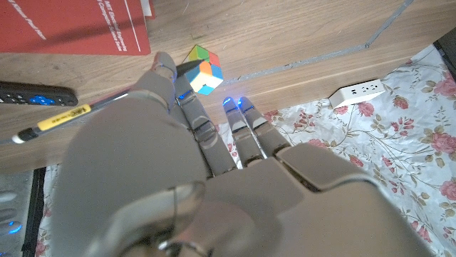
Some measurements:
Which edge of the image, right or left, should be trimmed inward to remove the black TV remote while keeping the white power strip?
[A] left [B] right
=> A
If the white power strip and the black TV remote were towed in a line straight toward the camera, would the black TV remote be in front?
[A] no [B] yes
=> B
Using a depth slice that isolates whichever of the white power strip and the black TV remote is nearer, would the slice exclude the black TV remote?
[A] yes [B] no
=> B
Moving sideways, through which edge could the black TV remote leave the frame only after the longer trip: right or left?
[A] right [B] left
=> A
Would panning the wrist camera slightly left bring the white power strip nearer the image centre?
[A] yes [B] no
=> B
